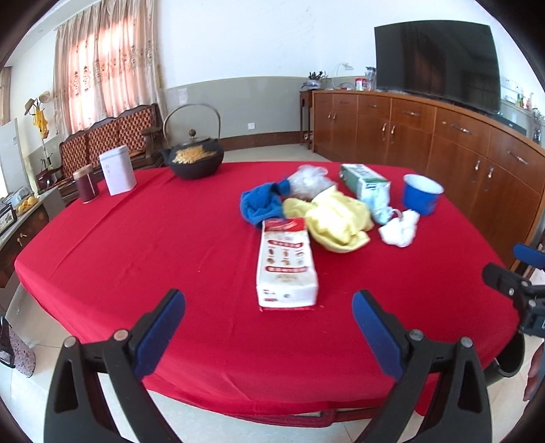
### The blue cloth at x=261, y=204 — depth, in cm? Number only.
27.6

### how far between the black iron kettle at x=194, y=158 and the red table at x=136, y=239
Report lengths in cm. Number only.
23.3

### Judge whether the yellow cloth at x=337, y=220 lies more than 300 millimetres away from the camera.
no

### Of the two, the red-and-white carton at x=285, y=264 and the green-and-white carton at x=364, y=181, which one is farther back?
green-and-white carton

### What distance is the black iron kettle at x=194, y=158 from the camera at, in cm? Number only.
43.5

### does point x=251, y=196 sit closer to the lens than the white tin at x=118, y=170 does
yes

